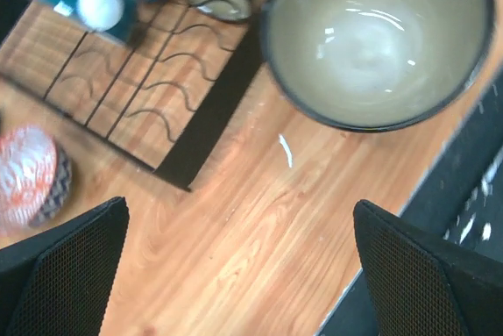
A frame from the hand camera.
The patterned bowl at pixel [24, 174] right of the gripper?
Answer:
no
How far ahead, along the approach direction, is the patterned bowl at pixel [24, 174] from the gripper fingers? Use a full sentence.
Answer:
The approach-axis offset between the TCP and the patterned bowl at pixel [24, 174] is 15.9 cm.
